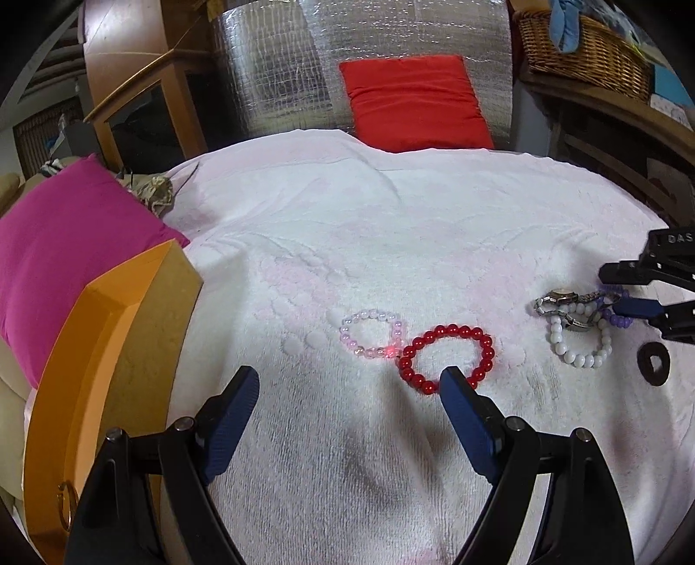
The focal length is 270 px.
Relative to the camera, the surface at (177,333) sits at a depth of 20.6 cm.
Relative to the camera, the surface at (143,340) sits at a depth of 15.9 cm.
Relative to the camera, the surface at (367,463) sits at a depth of 12.9 cm.
